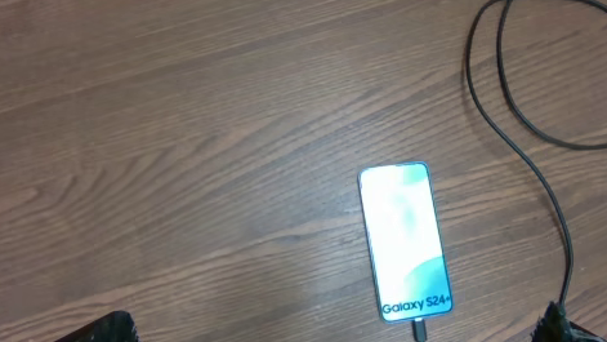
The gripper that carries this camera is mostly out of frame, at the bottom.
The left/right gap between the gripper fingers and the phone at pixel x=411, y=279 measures 0.07 m to the right.
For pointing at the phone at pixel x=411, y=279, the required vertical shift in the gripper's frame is down.
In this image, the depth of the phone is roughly 0.43 m.
